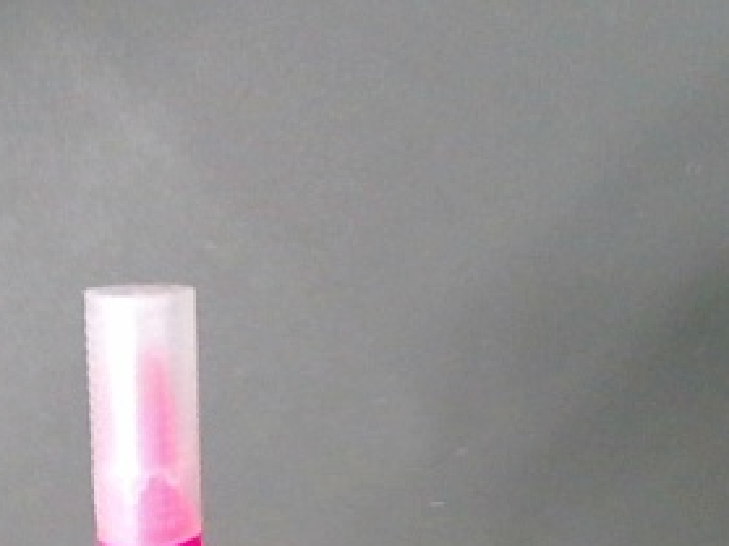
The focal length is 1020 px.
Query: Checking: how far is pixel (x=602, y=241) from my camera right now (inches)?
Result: 18.7 inches
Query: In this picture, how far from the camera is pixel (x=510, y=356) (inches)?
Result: 18.7 inches
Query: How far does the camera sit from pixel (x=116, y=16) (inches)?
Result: 18.0 inches
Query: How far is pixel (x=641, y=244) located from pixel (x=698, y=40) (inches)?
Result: 3.5 inches
